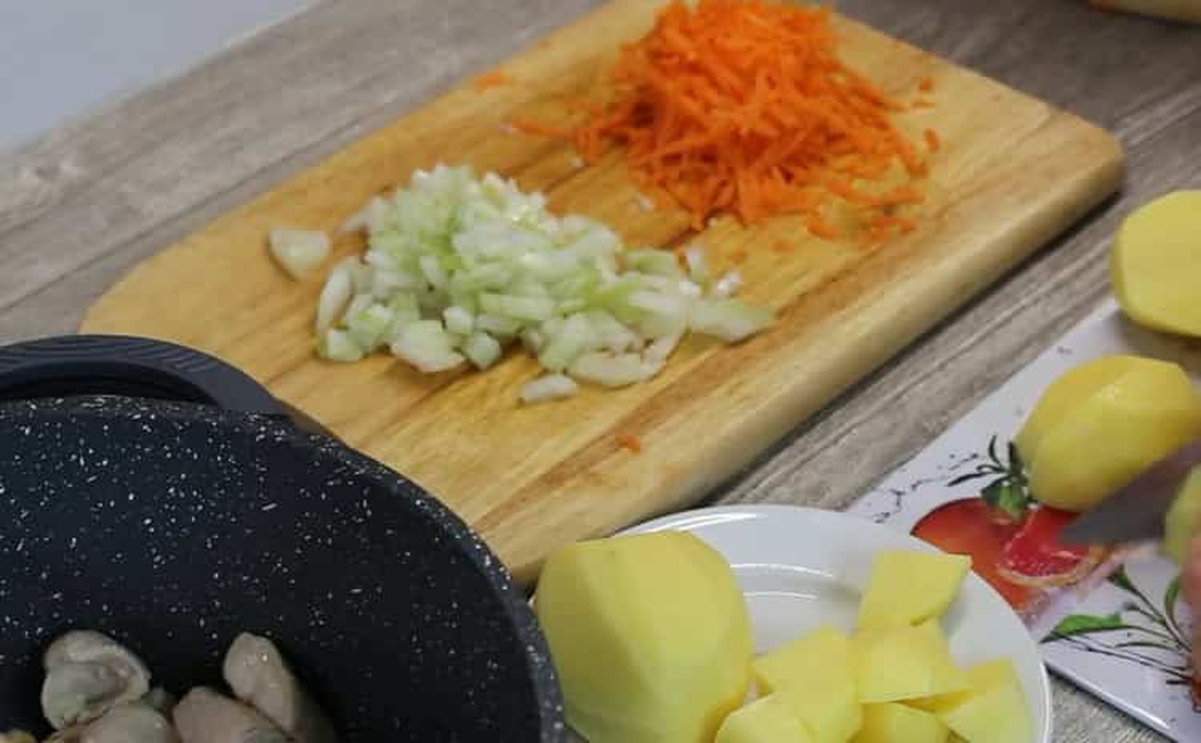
the diced white onion pile at (516,290) len (meters) = 0.158
nearer item, the raw chicken piece at (88,678) vs the diced white onion pile at (516,290) = raw chicken piece
the raw chicken piece at (88,678) real width (meters) = 0.029
